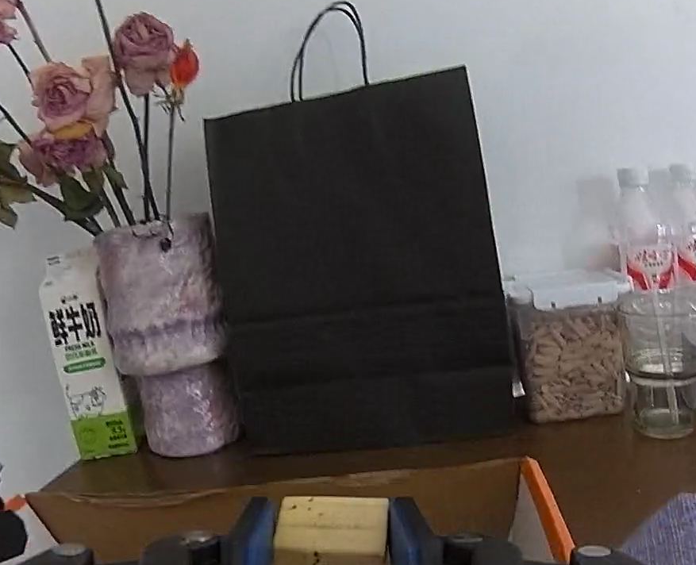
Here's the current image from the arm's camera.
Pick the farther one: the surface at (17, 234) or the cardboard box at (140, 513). The surface at (17, 234) is deeper.
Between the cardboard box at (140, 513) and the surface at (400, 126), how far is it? Around 37.1 centimeters.
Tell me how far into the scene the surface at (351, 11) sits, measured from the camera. About 57.7 centimeters from the camera.
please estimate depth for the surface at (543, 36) Its depth is about 56.9 centimeters.
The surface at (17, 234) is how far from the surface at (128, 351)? About 29.5 centimeters.
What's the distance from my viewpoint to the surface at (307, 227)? Somewhere near 53.1 centimeters.
